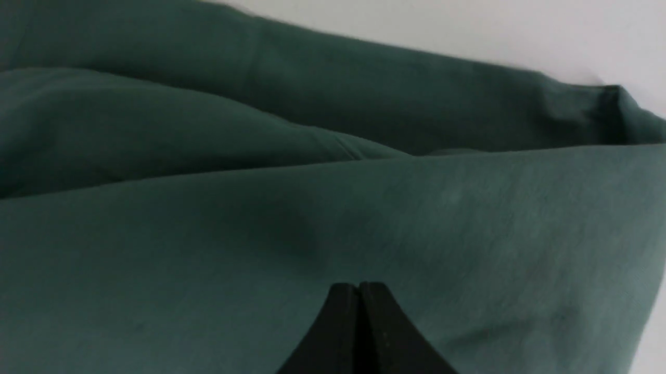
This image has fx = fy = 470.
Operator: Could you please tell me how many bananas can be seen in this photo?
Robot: There are no bananas in view.
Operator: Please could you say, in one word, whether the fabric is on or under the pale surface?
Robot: On
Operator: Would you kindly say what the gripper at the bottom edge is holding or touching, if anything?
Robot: Nothing held; contact is unclear
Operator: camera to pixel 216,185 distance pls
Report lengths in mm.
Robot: around 172 mm
